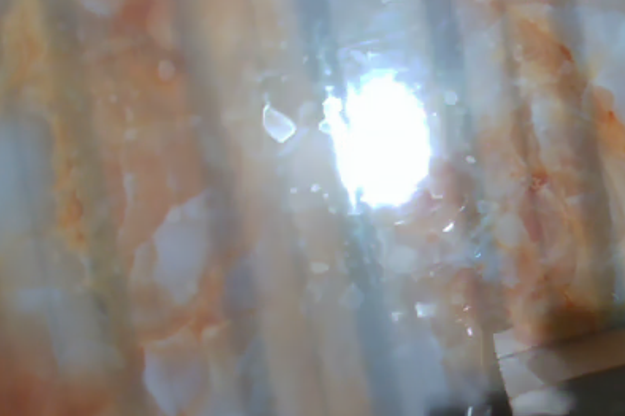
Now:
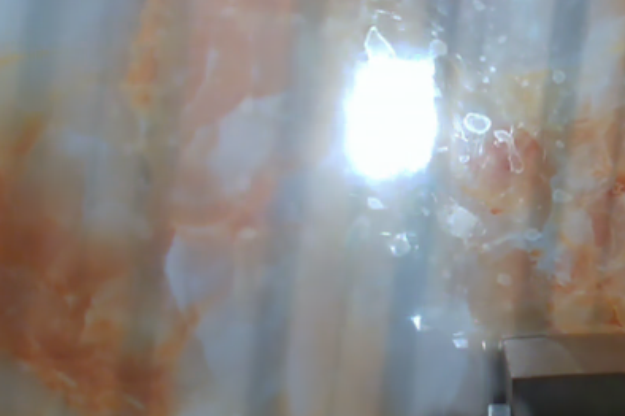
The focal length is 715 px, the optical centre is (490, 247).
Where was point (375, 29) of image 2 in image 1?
[268, 107]
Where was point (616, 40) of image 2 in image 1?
[492, 48]
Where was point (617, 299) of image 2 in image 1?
[566, 284]
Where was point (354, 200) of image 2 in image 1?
[298, 270]
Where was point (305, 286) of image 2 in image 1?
[278, 362]
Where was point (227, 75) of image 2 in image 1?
[146, 192]
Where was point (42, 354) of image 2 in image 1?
out of view
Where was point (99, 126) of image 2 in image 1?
[44, 275]
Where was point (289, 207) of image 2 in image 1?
[241, 294]
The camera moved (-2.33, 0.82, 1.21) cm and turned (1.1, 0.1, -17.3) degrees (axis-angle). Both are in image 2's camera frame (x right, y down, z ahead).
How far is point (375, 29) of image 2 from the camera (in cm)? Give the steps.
Match in image 1: (268, 107)
Lens distortion: small
Without the rotation = (268, 107) rotated by (-1.1, -0.1, 17.3) degrees = (317, 61)
Disparity in x = 317 - 375 = -58 px
Pixels from centre = 317 - 490 = -173 px
Depth = (focal length · move right - pixels from centre · move ahead) / disparity = (715 · (-2.33) - (-173) · 1.21) / (-58) = (-1665.95 - (-209.33)) / (-58) = -1456.62 / (-58) = 25.1 cm
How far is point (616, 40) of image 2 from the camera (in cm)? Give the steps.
Match in image 1: (492, 48)
Lens distortion: small
Without the rotation = (492, 48) rotated by (-1.1, -0.1, 17.3) degrees = (547, 72)
Disparity in x = 547 - 616 = -69 px
Pixels from centre = 547 - 490 = 57 px
Depth = (focal length · move right - pixels from centre · move ahead) / disparity = (715 · (-2.33) - 57 · 1.21) / (-69) = (-1665.95 - 68.97) / (-69) = -1734.92 / (-69) = 25.1 cm
